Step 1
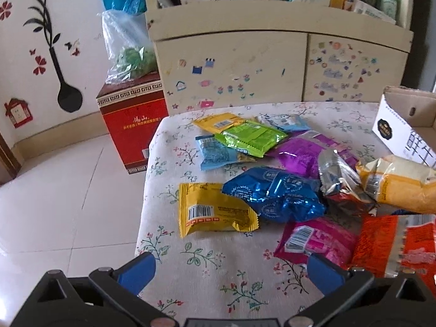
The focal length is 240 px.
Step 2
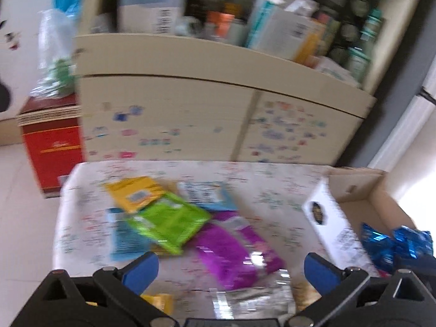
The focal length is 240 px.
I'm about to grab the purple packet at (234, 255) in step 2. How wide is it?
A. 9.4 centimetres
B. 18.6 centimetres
A
